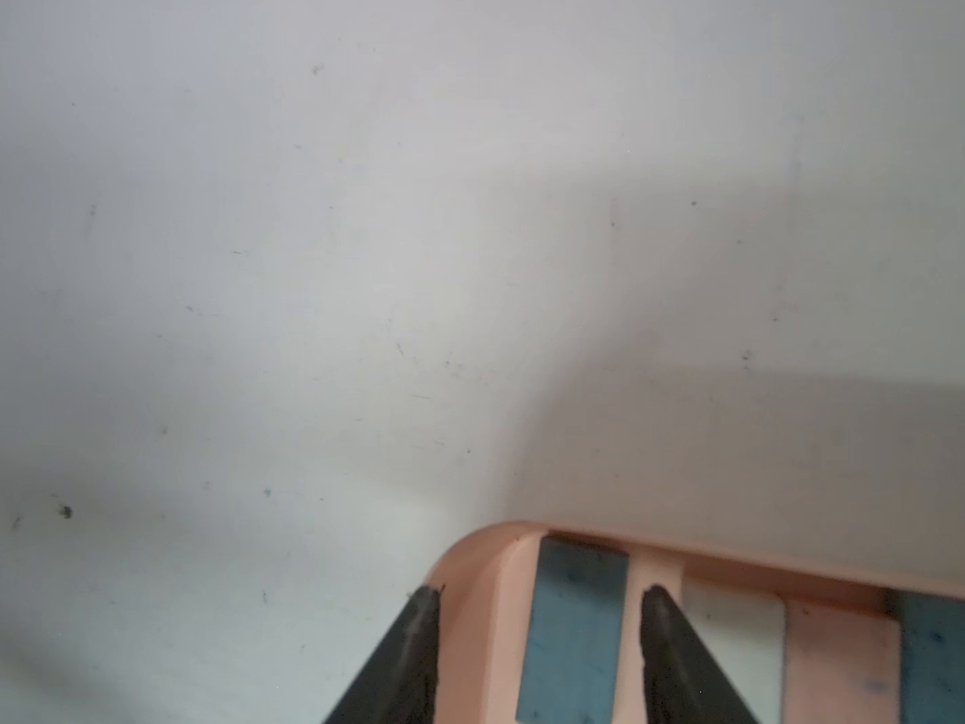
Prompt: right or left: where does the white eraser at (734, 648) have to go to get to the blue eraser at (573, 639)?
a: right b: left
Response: b

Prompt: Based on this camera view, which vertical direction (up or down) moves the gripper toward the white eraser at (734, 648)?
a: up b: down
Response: b

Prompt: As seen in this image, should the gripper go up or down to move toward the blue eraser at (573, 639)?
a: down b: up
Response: a

